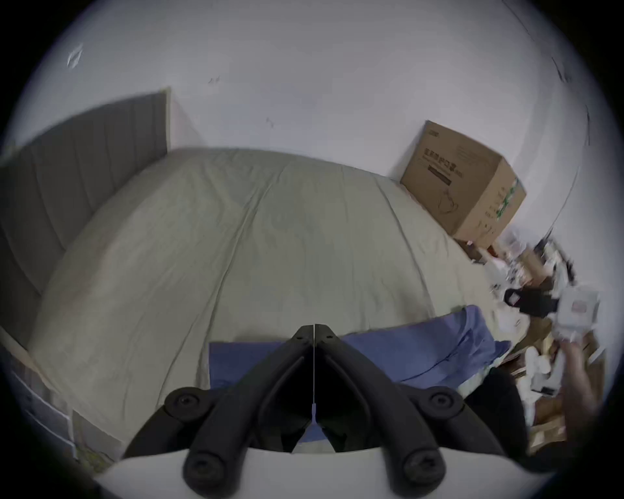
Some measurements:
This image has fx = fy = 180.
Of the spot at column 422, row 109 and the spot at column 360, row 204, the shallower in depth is the spot at column 360, row 204.
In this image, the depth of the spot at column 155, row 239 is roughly 31.6 centimeters.
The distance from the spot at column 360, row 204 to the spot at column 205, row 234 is 53.3 centimeters.
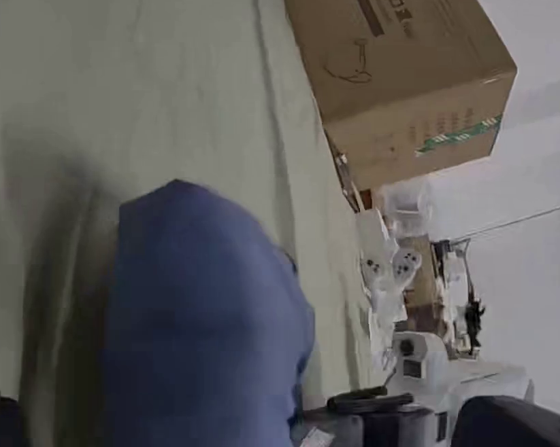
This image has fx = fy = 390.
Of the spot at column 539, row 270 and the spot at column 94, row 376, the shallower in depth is the spot at column 94, row 376.
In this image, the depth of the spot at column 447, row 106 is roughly 87.2 centimeters.
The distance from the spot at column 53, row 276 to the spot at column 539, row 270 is 357.3 centimeters.
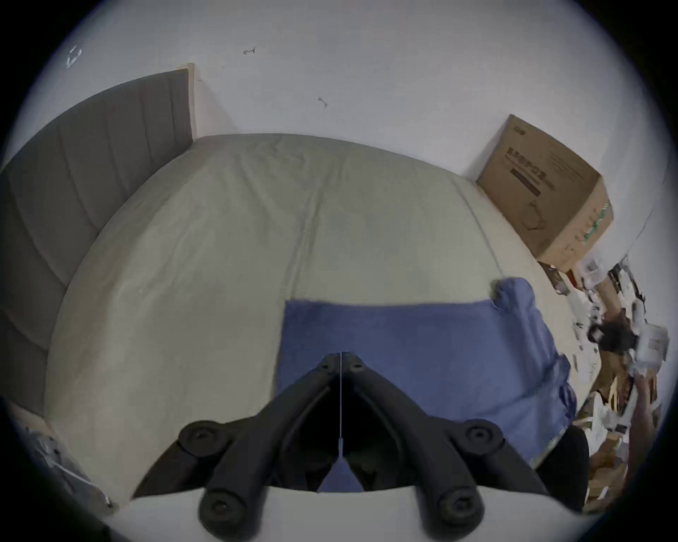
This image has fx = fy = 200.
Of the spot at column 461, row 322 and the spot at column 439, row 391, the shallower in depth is the spot at column 439, row 391.
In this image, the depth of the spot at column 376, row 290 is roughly 31.0 centimeters.
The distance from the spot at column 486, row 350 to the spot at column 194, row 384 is 44.1 centimeters.
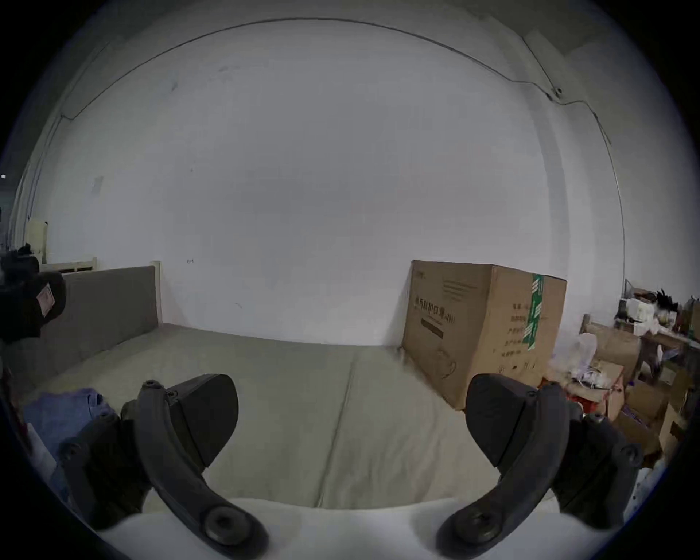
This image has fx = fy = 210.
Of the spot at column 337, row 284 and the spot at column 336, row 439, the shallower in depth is the spot at column 336, row 439.
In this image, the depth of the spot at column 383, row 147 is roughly 99.4 centimeters.
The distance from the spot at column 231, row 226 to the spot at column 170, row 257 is 46.5 centimeters.
